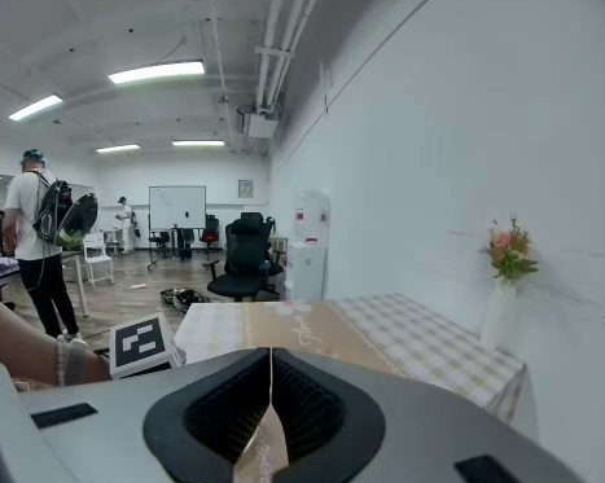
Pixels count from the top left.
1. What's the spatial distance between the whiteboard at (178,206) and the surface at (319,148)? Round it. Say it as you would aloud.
Two hundred ninety-five centimetres
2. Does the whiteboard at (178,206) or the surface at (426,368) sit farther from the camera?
The whiteboard at (178,206)
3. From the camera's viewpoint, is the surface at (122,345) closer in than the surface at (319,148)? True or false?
True
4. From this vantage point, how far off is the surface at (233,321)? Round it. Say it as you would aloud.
Fifty-six centimetres
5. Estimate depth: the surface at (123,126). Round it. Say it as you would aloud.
Two hundred ninety-one centimetres
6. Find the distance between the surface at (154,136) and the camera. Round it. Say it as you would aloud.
Three hundred forty-four centimetres
